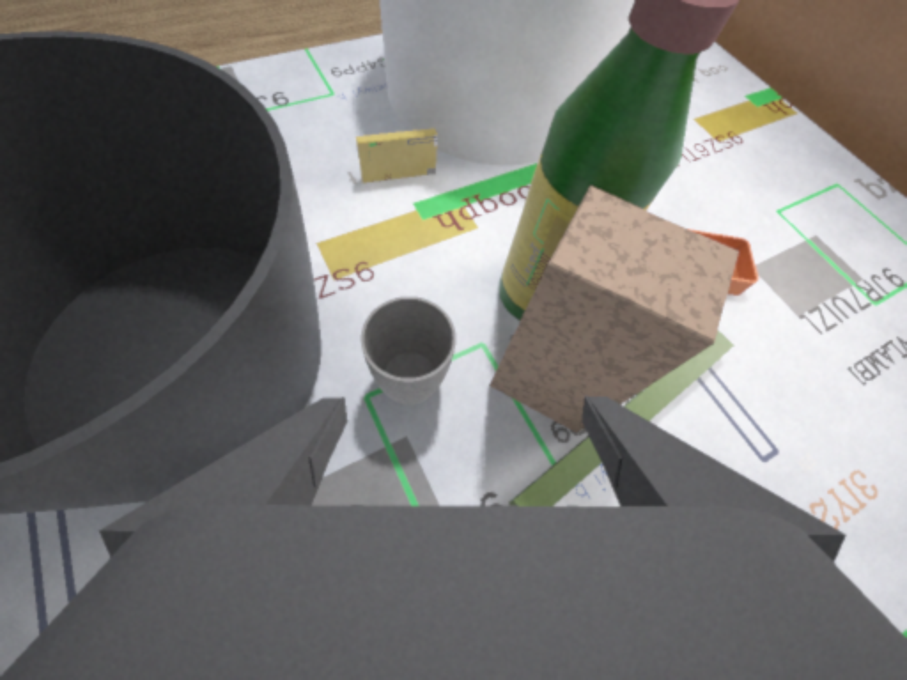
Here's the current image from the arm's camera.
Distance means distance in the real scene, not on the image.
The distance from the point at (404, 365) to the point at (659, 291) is 154 mm.
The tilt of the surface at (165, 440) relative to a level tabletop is 85°.
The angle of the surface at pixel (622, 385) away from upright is 0°.
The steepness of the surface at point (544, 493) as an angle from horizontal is 1°.
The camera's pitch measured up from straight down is 26°.
